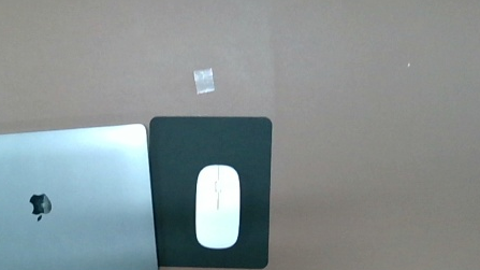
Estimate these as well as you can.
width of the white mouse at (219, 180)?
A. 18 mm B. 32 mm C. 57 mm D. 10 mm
C. 57 mm
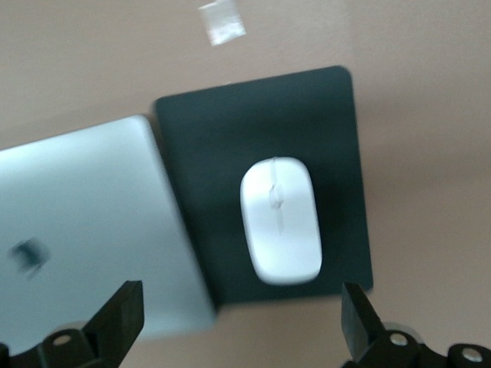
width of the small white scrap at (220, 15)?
27 mm
